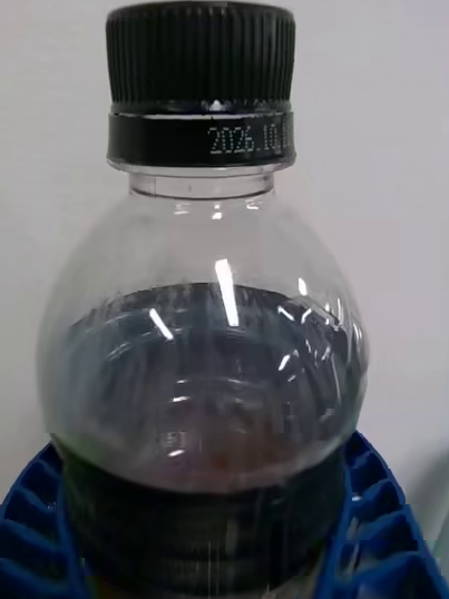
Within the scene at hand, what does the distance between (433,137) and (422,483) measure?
0.287 meters

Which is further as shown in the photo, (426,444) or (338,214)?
(426,444)

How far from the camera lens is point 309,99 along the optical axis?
186mm

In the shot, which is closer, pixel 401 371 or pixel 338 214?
pixel 338 214

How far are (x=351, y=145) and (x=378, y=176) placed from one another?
0.97 inches

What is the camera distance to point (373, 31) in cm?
18.5

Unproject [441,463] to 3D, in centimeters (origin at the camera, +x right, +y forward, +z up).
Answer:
(18.1, 37.3, -13.7)

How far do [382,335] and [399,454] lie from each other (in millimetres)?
125

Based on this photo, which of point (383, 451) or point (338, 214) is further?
point (383, 451)

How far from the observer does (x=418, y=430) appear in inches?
13.25

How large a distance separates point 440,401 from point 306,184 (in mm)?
221

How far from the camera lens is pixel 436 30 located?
0.647ft

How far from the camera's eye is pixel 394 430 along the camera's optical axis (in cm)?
32.2

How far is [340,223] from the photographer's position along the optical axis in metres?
0.219

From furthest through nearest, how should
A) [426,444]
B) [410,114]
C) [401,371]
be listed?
[426,444] > [401,371] > [410,114]

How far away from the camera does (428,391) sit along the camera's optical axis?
12.56 inches

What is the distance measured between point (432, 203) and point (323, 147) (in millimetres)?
83

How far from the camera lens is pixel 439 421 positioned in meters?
0.344

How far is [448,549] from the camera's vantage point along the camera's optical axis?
338 millimetres

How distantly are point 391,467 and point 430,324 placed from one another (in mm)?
126

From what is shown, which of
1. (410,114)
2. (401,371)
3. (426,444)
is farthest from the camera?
(426,444)

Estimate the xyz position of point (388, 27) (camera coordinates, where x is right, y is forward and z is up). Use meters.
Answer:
(0.070, 0.187, 0.117)

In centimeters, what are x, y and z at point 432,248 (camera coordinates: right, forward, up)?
(12.0, 25.7, 2.9)
